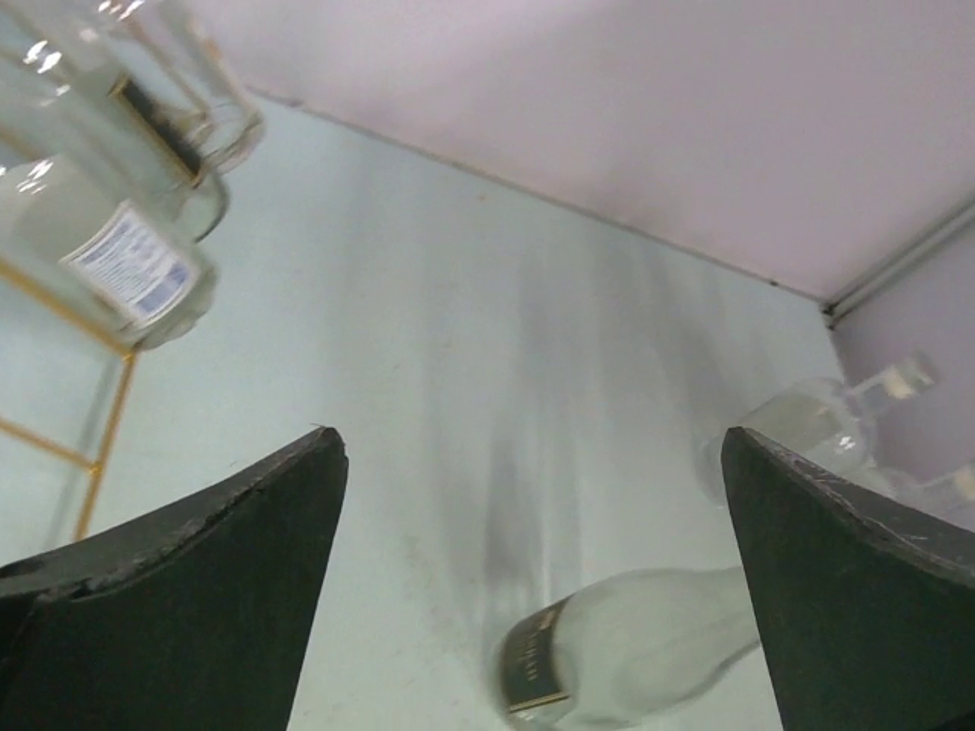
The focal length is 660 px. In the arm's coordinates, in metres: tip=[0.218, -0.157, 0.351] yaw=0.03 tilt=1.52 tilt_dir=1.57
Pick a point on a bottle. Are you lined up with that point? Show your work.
Bottle: pixel (608, 658)
Spot straight below the gripper: (264, 691)
Error right in the image ≈ 0.160 m
Error up in the image ≈ 0.009 m
Image right, in the arm's axes = (cos(yaw), sin(yaw)) = (cos(0.03), sin(0.03)) = (1.000, 0.030)
Image up, in the arm's axes = (-sin(yaw), cos(yaw)) = (-0.030, 1.000)
Move = error right × image right + error up × image up = 0.160 × (1.000, 0.030) + 0.009 × (-0.030, 1.000) = (0.160, 0.014) m
Goal = tip + move = (0.218, -0.157) + (0.160, 0.014) = (0.378, -0.143) m
Distance to move = √(0.160² + 0.014²) = 0.161 m
Lined up (within 0.02 m)? 0.161 ≥ 0.02, so no
